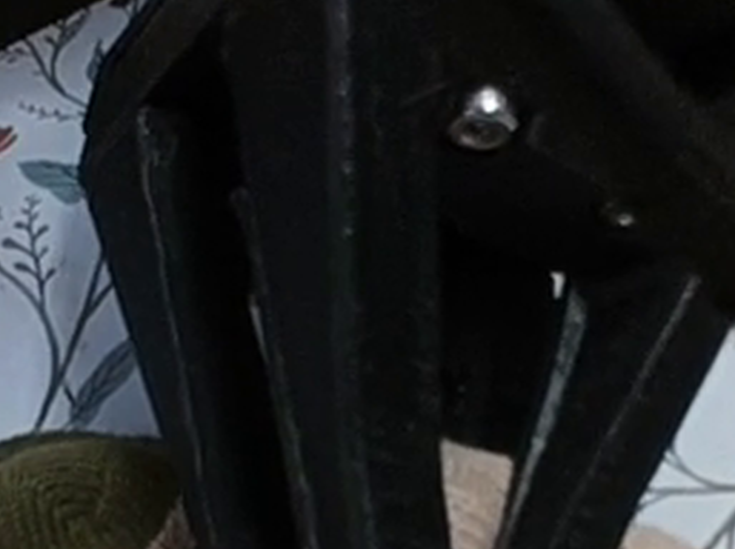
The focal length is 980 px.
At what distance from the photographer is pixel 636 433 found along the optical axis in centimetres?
9.7

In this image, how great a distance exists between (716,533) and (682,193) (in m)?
0.102

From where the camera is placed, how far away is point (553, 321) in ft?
0.366

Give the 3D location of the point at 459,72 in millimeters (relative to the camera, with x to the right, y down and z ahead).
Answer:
(8, -18, 87)

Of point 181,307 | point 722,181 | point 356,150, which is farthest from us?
point 181,307

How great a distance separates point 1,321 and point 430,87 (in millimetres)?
116

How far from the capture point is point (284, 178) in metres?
0.086

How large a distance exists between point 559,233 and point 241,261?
3.5cm

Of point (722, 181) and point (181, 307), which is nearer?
point (722, 181)

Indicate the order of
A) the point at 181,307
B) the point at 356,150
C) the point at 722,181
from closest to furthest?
the point at 722,181
the point at 356,150
the point at 181,307

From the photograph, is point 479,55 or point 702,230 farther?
point 479,55

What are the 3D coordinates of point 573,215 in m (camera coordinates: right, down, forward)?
(0.021, -0.006, 0.101)

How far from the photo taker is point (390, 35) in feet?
0.270

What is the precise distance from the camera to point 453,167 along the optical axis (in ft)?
0.315

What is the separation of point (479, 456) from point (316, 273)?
0.033 m

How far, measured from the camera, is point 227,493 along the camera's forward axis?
0.328 feet

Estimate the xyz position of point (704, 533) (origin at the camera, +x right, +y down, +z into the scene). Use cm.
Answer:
(5.2, 3.8, 13.8)

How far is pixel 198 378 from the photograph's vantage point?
103mm

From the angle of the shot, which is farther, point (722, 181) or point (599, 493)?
point (599, 493)

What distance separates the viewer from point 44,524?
119 mm

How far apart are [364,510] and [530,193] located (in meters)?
0.038

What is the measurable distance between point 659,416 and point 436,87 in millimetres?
42

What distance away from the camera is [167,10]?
4.72 inches
